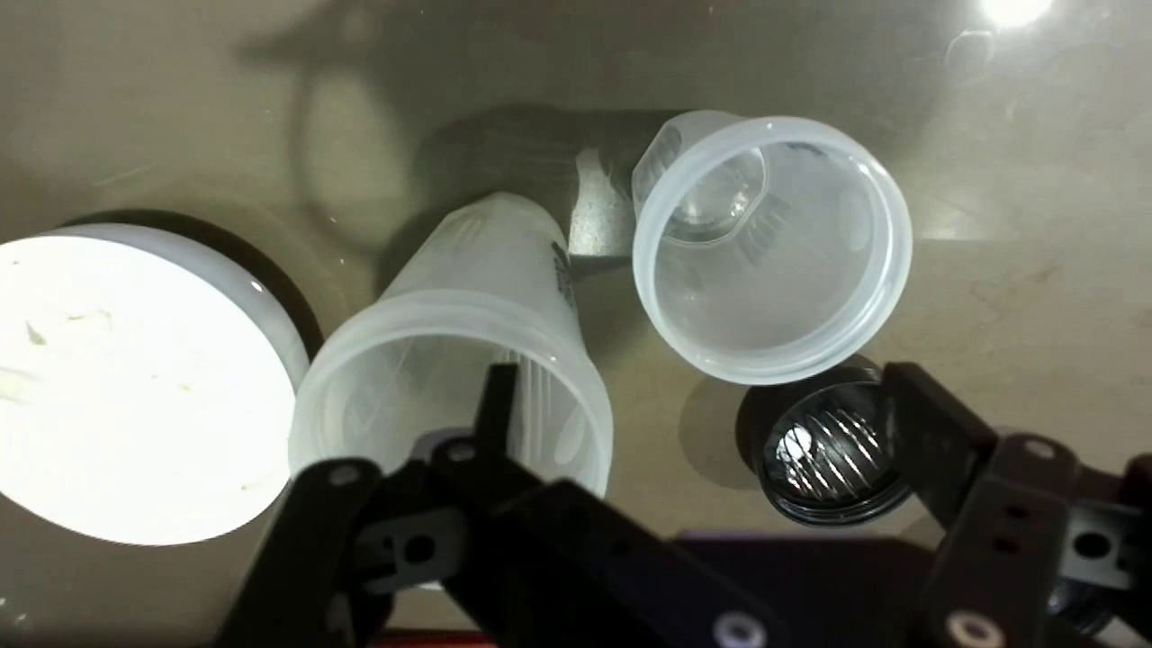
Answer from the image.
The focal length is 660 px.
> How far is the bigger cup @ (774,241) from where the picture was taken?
30.6 cm.
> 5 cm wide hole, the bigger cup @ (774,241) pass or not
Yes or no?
No.
